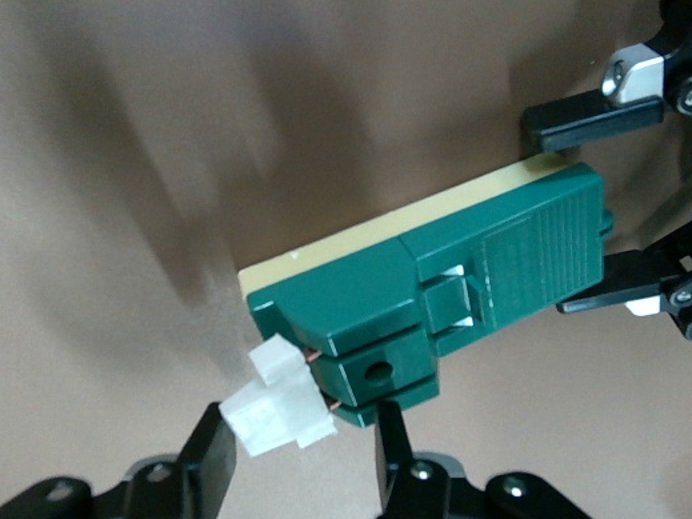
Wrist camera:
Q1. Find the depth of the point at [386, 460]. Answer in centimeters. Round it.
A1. Approximately 13 centimeters

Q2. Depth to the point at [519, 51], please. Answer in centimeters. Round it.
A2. Approximately 17 centimeters

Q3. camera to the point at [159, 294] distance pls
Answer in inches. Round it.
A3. Approximately 7 inches

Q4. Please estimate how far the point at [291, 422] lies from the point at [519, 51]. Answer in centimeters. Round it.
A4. Approximately 14 centimeters

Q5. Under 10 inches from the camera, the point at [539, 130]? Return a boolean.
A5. True

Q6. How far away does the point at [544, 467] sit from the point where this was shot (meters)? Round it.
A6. Approximately 0.28 meters

